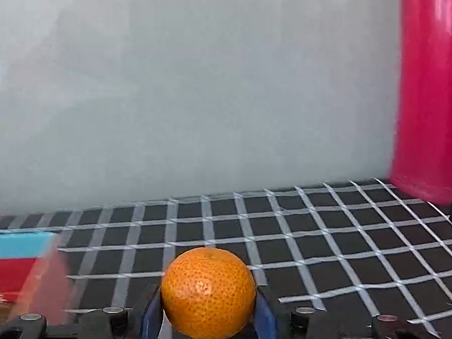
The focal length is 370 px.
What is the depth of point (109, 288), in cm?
31.1
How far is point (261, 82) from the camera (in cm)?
44.8
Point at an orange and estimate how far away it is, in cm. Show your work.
Pixel: (207, 287)
Endpoints: (161, 294), (255, 294)
Apparent size = 255 − 161 = 94 px
True size ≈ 3.5 cm
Distance from the camera = focal length × true size / apparent size = 370 × 3.5 / 94 = 13.8 cm
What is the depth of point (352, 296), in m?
0.281
